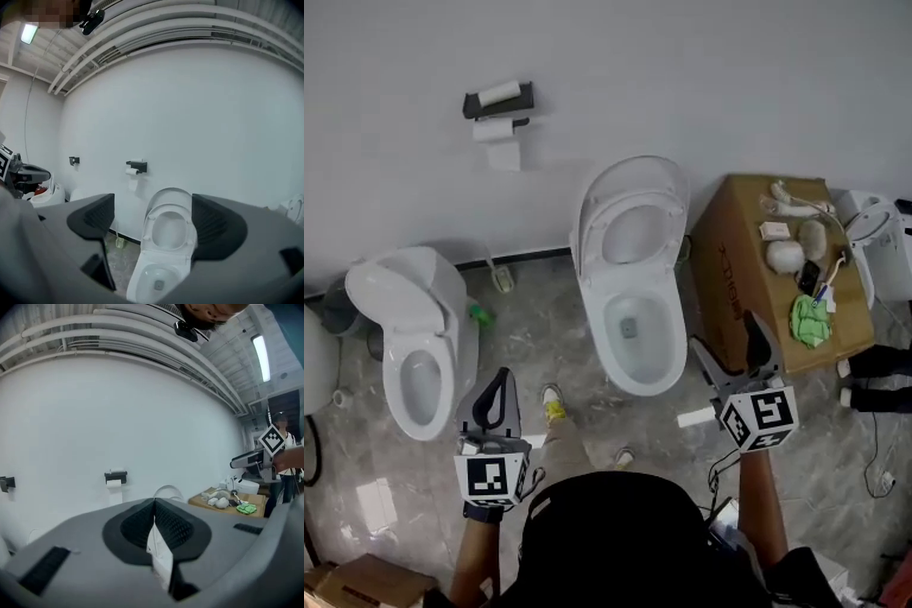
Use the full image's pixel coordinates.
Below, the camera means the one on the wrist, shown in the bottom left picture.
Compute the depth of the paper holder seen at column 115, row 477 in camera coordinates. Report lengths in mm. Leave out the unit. 626
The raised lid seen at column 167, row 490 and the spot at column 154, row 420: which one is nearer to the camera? raised lid seen at column 167, row 490
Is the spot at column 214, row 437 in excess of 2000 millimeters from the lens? no
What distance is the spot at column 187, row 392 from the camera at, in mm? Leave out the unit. 1183
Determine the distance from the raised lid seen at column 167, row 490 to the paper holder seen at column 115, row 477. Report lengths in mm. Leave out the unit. 417
